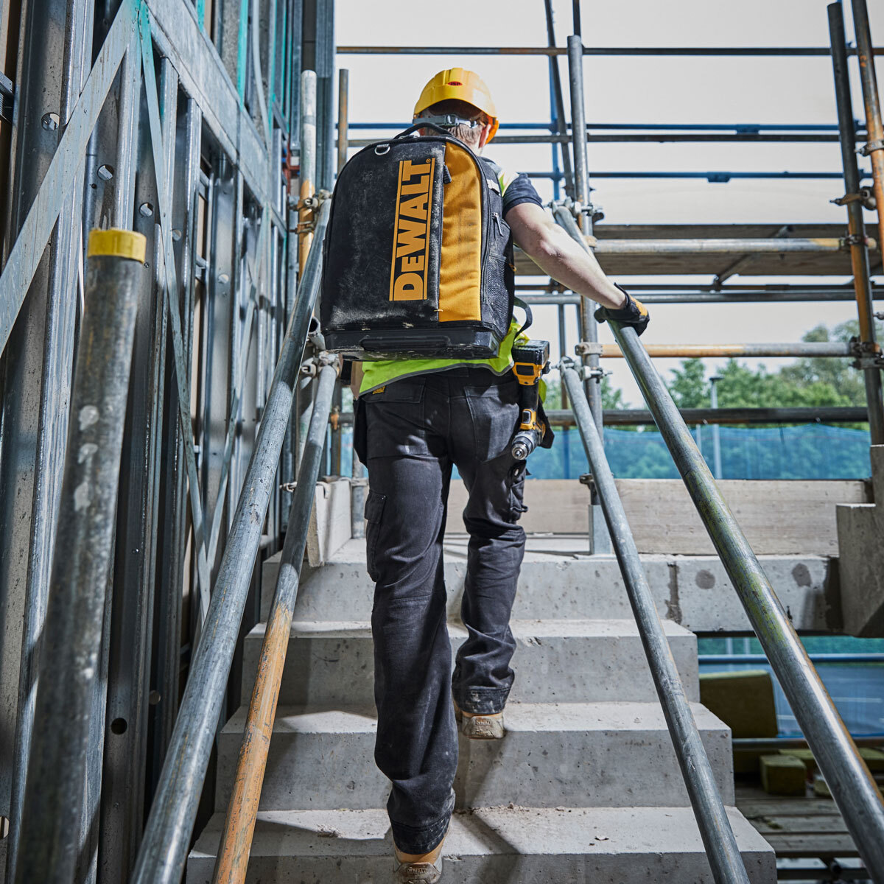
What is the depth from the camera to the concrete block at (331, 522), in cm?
281.4
